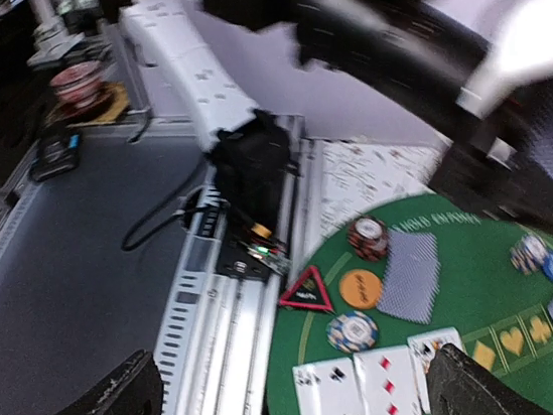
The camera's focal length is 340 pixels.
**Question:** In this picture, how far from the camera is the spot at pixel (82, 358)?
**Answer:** 34.5 cm

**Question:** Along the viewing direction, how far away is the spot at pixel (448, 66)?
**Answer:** 12.9 cm

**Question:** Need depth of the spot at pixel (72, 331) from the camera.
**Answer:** 36.6 cm

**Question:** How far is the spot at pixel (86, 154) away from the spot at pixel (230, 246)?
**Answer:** 37.5 cm

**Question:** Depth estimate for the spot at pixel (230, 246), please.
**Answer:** 42.0 cm

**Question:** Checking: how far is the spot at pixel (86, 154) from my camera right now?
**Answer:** 58.0 cm

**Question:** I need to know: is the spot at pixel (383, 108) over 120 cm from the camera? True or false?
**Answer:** false

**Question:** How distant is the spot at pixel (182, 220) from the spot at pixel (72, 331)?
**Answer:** 21.6 cm

